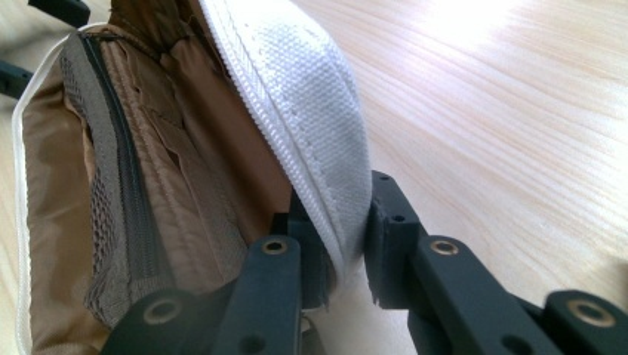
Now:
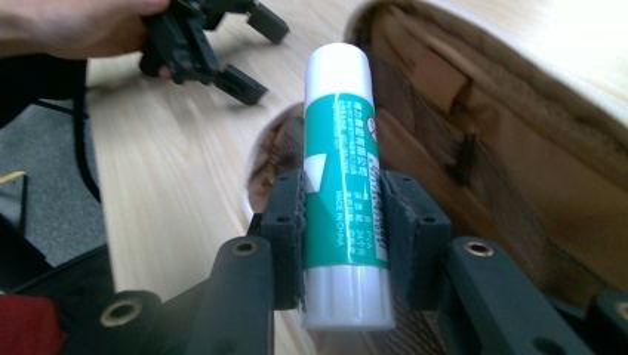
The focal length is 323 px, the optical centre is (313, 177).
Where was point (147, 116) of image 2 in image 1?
out of view
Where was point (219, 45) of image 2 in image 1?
[17, 36]
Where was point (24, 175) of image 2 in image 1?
out of view
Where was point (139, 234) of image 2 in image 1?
out of view
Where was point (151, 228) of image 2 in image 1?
out of view
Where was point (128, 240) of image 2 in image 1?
out of view
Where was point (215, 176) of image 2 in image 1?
out of view
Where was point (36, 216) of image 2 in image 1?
out of view
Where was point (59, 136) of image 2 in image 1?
out of view
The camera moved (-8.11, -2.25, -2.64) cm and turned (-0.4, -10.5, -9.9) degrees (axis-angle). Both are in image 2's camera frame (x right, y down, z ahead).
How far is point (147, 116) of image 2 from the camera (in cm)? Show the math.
Same point in image 1: out of view, so can't triangulate
Depth ≈ 29.9 cm
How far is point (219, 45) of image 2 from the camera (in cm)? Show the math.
Same point in image 1: (17, 36)
Lens distortion: small
With the camera's turn undone = (17, 36) rotated by (0.4, 10.5, 9.9) degrees = (134, 13)
Shift in x = 134 - 219 = -85 px
Pixels from centre = 134 - 313 = -179 px
Depth = (focal length * move right - pixels from centre * move ahead) / shift = (323 * (-8.11) - (-179) * (-2.64)) / (-85) = (-2619.53 - 472.56) / (-85) = -3092.09 / (-85) = 36.4 cm
